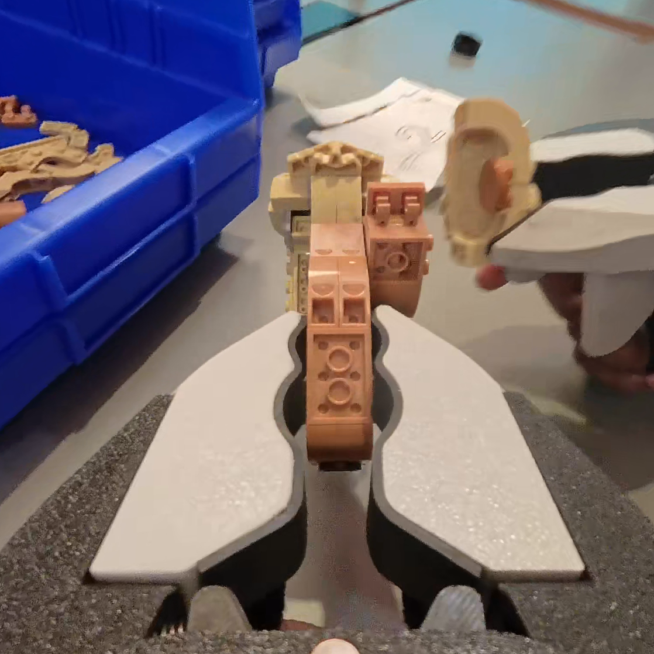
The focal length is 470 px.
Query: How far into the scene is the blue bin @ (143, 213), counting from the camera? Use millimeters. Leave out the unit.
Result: 180
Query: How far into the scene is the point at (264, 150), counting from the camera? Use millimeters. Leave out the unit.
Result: 363
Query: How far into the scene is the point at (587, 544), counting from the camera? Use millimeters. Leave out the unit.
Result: 64
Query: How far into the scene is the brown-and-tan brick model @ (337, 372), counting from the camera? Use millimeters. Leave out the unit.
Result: 115
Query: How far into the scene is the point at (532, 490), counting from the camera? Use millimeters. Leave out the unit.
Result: 72
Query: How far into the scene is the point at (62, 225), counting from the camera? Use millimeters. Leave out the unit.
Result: 149
